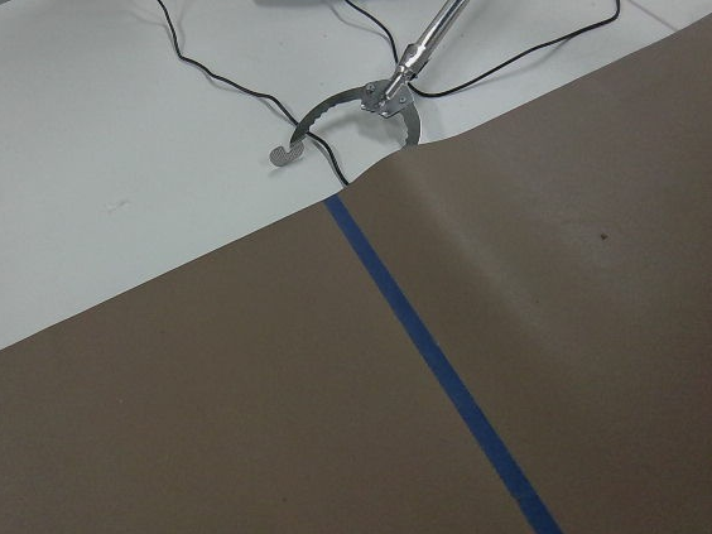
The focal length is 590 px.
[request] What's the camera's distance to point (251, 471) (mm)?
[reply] 291 millimeters.
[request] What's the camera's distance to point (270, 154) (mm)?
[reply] 545 millimeters.
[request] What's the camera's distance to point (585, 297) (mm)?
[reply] 319 millimeters.
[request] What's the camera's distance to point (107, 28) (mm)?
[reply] 740 millimeters.
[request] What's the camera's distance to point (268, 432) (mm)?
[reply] 301 millimeters.
